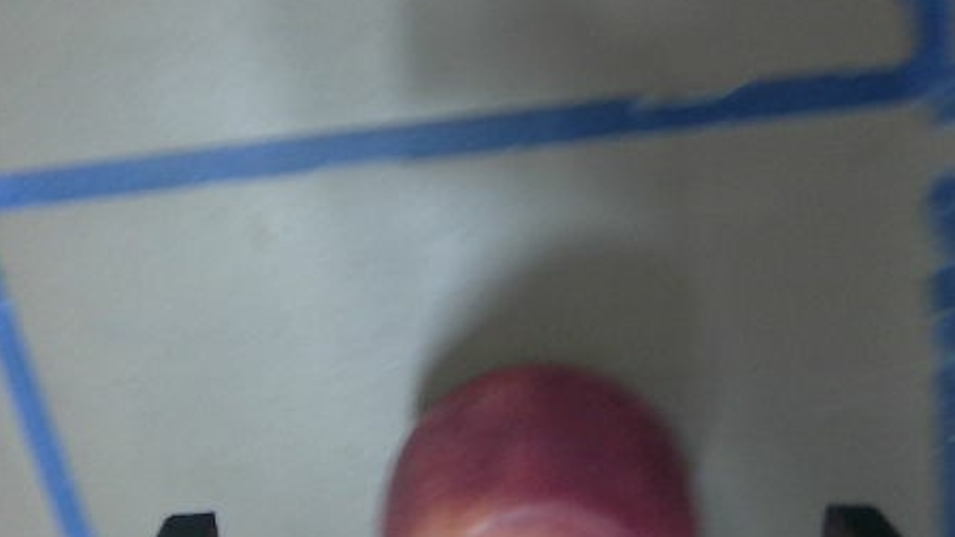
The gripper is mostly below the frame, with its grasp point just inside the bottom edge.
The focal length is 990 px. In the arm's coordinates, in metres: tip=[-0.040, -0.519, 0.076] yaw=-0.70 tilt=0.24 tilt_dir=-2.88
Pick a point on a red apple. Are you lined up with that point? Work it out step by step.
Red apple: pixel (544, 535)
Going straight down, the gripper lands at: (539, 300)
Error right in the picture ≈ 0.004 m
Error up in the picture ≈ -0.024 m
Picture right, in the arm's axes = (cos(yaw), sin(yaw)) = (cos(-0.70), sin(-0.70)) = (0.765, -0.644)
Picture up, in the arm's axes = (-sin(yaw), cos(yaw)) = (0.644, 0.765)
Move = error right * picture right + error up * picture up = 0.004 * (0.765, -0.644) + (-0.024) * (0.644, 0.765) = (-0.012, -0.021) m
New position = tip + move = (-0.040, -0.519) + (-0.012, -0.021) = (-0.052, -0.540) m
Length of the move = sqrt((-0.012)^2 + (-0.021)^2) = 0.024 m
Lined up (within 0.02 m)? 0.024 >= 0.02, so no
